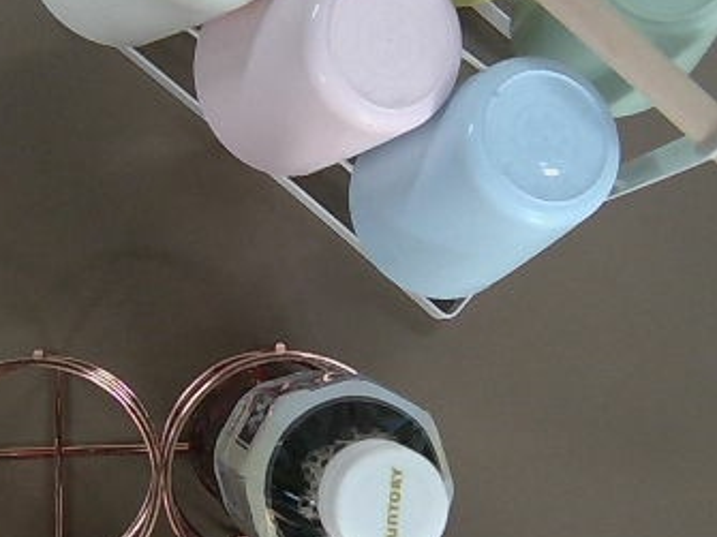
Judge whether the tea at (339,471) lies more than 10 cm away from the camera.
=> yes
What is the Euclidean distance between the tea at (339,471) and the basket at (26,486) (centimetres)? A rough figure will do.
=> 23 cm
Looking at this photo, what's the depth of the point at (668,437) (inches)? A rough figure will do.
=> 20 in
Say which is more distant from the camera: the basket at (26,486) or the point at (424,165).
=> the basket at (26,486)
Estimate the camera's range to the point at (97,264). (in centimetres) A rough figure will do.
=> 45 cm
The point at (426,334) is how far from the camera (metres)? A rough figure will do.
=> 0.48 m
